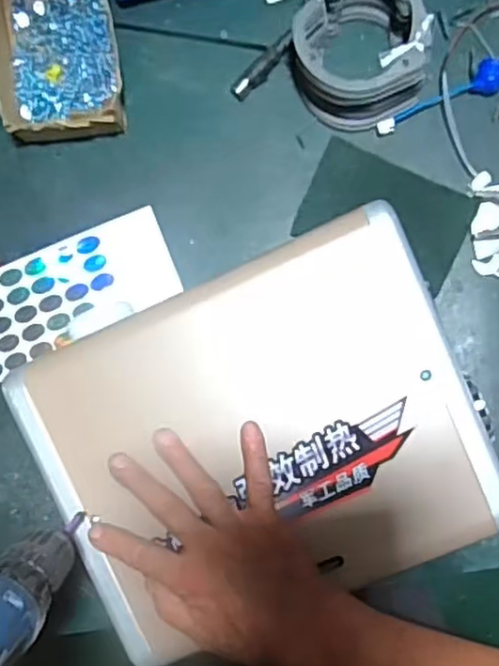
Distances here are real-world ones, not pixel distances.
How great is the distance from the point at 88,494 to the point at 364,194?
0.35 meters

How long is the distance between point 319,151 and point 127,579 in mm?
404

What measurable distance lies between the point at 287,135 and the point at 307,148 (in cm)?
2.3

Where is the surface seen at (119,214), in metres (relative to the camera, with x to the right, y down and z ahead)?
(-0.118, -0.101, 0.657)

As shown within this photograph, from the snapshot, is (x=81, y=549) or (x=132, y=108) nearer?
(x=81, y=549)

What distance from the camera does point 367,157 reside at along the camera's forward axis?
0.62m

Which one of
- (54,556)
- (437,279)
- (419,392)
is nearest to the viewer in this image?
(54,556)

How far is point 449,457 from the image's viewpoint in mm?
472

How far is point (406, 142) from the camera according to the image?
25.28 inches

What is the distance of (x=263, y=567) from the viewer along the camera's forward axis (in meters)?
0.45

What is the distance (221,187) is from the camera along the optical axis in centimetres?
64.9

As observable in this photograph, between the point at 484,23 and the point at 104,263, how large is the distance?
0.39 m

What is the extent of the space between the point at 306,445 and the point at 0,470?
1.121 ft

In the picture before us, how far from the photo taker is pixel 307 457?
1.586 feet

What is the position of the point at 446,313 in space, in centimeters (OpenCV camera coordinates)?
(18.1, -1.2, 62.6)

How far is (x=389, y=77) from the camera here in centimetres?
56.5

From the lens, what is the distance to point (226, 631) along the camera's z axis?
0.43 meters

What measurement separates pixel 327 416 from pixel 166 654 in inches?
8.80

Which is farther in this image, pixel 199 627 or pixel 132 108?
pixel 132 108

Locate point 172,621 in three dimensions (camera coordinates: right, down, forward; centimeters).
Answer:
(-5.6, 20.9, 45.6)

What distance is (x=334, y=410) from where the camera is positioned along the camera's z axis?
0.48 metres

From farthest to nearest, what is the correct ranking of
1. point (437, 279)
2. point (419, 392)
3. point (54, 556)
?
point (437, 279), point (419, 392), point (54, 556)
